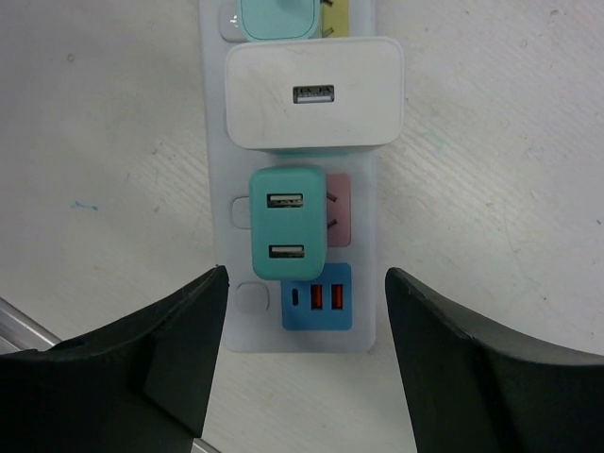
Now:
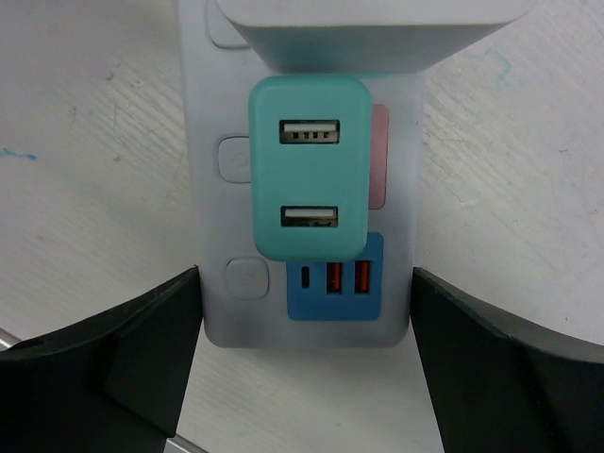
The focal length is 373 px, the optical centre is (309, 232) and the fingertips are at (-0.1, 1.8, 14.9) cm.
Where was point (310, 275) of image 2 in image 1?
[298, 295]
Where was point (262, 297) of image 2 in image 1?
[264, 312]
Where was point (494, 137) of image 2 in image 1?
[435, 194]
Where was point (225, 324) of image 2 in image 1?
[236, 333]
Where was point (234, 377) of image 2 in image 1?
[239, 383]
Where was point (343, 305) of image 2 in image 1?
[323, 318]
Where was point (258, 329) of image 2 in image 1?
[260, 337]
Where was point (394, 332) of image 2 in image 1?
[364, 339]
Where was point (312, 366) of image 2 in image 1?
[302, 373]
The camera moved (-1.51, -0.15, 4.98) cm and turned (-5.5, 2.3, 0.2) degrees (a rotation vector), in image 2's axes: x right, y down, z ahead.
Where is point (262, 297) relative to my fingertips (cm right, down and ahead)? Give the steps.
Match in image 1: (264, 312)
Lens distortion: small
Corrected for the turn = (264, 312) rotated by (5.5, -2.3, -0.2) degrees = (250, 276)
Shift in y = 276 - 297 = -21 px
Pixels from centre = 276 - 232 = 44 px
Depth = (focal length * move down - pixels from centre * move ahead) / shift = (373 * (-0.15) - 44 * 4.98) / (-21) = (-55.95 - 219.12) / (-21) = -275.07 / (-21) = 13.1 cm
Right of the camera = (x - centre x) * depth / focal length = (262 - 309) * 13.1 / 373 = -1.7 cm
Down from the camera = (y - centre y) * depth / focal length = (297 - 232) * 13.1 / 373 = 2.3 cm
Offset = (right, down, depth) - fingertips = (-1.7, 2.3, 13.1) - (-0.1, 1.8, 14.9) = (-1.6, 0.5, -1.8) cm
Between the fingers? maybe
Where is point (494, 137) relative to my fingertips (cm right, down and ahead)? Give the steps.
Match in image 1: (435, 194)
Lens distortion: small
Corrected for the turn = (435, 194) rotated by (5.5, -2.3, -0.2) degrees = (420, 158)
Shift in x = 420 - 494 = -74 px
Pixels from centre = 420 - 309 = 111 px
Depth = (focal length * move right - pixels from centre * move ahead) / shift = (373 * (-1.51) - 111 * 4.98) / (-74) = (-563.23 - 552.78) / (-74) = -1116.01 / (-74) = 15.1 cm
Right of the camera = (x - centre x) * depth / focal length = (494 - 309) * 15.1 / 373 = 7.5 cm
Down from the camera = (y - centre y) * depth / focal length = (137 - 232) * 15.1 / 373 = -3.8 cm
Offset = (right, down, depth) - fingertips = (7.5, -3.8, 15.1) - (-0.1, 1.8, 14.9) = (7.6, -5.6, 0.2) cm
Between the fingers? no
